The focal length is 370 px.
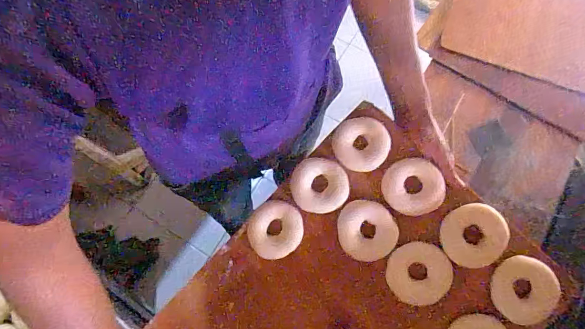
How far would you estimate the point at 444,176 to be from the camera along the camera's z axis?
1.909 ft

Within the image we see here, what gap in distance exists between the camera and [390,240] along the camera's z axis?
582 mm

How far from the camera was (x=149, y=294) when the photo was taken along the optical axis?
1.935 ft

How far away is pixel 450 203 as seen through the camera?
580 mm

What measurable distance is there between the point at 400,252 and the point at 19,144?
51.6cm

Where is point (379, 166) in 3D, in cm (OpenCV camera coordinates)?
(14.4, 0.4, 60.8)

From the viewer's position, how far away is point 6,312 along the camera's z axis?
2.451 feet

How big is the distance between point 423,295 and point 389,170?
0.199 metres

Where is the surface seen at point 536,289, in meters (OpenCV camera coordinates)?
(0.360, 0.184, 0.543)

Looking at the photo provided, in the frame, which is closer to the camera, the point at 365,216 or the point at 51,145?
the point at 51,145

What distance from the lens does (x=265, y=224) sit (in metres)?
0.598

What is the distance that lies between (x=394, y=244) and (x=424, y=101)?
235 mm

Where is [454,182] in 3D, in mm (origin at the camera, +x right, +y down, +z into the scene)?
(258, 29, 586)

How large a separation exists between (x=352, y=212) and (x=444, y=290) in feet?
0.593

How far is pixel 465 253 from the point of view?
1.845 ft

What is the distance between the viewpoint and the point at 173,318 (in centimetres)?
60.1

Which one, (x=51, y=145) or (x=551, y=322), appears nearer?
(x=51, y=145)

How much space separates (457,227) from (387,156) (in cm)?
15.3

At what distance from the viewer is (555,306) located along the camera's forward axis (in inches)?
20.78

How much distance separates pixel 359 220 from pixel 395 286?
11.4cm
